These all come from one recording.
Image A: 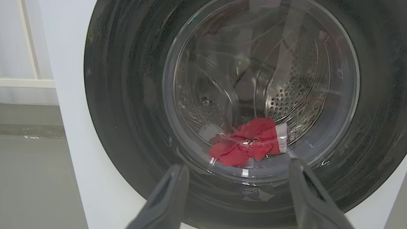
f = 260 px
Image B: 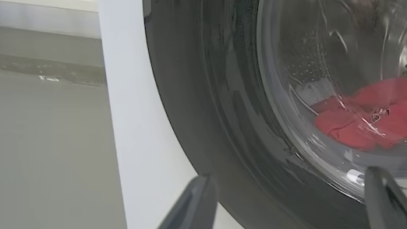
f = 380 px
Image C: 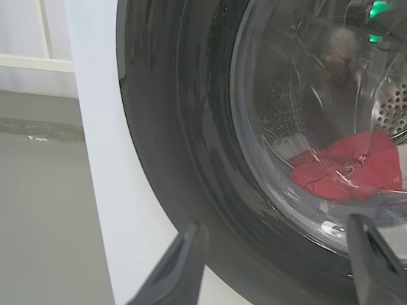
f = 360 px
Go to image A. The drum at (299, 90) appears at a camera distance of 42 cm.
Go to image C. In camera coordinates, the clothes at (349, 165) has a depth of 39 cm.
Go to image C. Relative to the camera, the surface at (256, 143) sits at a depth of 35 cm.
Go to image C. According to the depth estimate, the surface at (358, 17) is 32 cm from the camera.
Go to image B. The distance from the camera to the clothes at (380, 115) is 39 cm.
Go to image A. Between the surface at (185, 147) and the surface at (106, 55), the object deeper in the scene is the surface at (185, 147).
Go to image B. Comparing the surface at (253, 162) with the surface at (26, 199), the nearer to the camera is the surface at (253, 162).
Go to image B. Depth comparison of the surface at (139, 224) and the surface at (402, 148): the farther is the surface at (139, 224).
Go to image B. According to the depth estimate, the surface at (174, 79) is 33 cm from the camera.
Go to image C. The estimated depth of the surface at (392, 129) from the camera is 38 cm.
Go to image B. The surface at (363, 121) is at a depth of 39 cm.
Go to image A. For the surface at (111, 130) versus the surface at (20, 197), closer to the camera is the surface at (111, 130).
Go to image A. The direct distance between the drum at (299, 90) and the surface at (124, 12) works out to 28 cm.
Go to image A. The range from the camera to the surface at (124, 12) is 30 cm.
